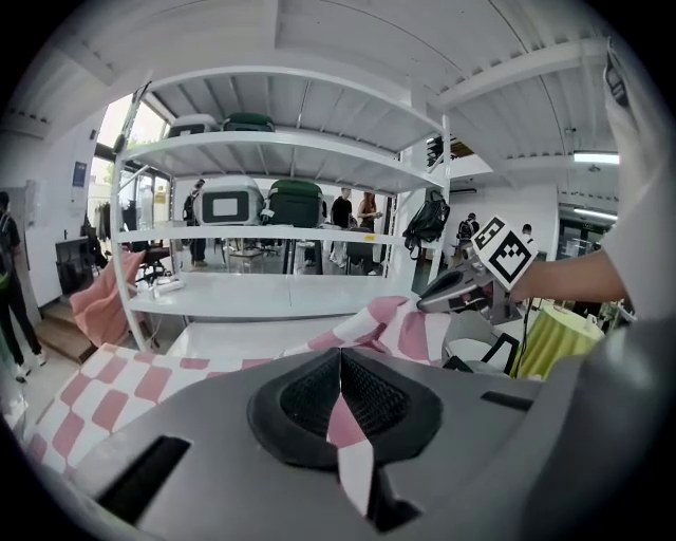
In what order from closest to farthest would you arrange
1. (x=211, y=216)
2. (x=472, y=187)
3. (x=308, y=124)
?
(x=211, y=216) → (x=308, y=124) → (x=472, y=187)

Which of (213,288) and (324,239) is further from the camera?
(213,288)

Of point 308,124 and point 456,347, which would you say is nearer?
point 456,347

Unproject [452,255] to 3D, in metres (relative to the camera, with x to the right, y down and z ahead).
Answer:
(3.338, -0.420, 4.084)

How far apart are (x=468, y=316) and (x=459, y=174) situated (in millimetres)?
4034

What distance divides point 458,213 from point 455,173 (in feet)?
4.012

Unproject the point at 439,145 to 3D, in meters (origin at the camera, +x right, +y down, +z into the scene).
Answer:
(2.934, -3.607, 3.456)

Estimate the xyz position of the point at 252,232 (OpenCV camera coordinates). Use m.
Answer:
(-0.375, -0.160, 0.641)

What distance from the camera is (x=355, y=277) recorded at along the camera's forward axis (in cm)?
149.4

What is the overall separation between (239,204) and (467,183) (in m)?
5.080

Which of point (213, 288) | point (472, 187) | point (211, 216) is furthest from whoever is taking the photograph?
point (472, 187)

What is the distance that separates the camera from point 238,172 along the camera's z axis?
97.3 centimetres

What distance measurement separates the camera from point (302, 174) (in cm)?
110.2

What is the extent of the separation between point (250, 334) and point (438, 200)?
5.620 feet

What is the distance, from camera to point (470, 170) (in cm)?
268.2

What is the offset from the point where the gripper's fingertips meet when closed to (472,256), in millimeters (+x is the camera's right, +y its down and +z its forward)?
(212, -75, 106)

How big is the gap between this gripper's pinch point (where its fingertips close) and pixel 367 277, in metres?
1.465

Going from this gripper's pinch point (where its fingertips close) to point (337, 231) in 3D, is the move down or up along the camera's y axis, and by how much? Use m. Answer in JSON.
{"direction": "up", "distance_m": 0.237}

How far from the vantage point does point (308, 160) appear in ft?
2.652

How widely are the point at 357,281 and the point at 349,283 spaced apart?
4.48 inches

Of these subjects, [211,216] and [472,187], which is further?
[472,187]

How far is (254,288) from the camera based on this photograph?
95.0 cm

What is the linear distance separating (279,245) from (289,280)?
363.6cm

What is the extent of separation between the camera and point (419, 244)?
0.916 metres

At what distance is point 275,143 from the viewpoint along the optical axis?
565mm

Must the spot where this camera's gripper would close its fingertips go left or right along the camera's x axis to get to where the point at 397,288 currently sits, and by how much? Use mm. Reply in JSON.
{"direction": "right", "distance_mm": 496}

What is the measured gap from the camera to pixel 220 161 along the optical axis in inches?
28.94
